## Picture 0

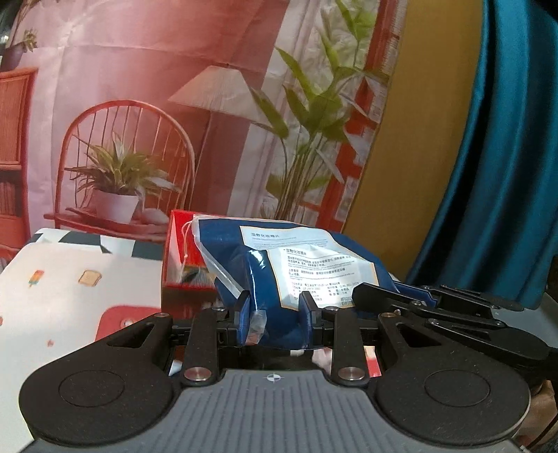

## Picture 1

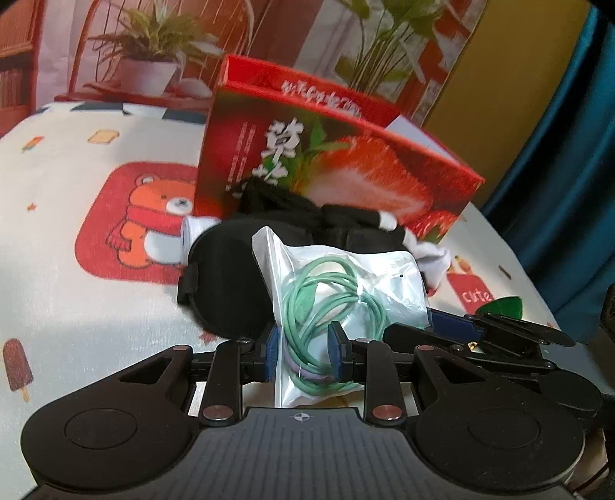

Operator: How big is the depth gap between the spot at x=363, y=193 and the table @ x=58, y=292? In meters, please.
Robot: Estimated 0.12 m.
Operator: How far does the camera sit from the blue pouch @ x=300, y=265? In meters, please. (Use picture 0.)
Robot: It's about 0.16 m away.
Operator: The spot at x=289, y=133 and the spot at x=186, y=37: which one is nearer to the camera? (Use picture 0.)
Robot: The spot at x=186, y=37 is closer to the camera.
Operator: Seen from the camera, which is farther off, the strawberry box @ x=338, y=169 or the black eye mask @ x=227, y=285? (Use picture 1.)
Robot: The more distant is the strawberry box.
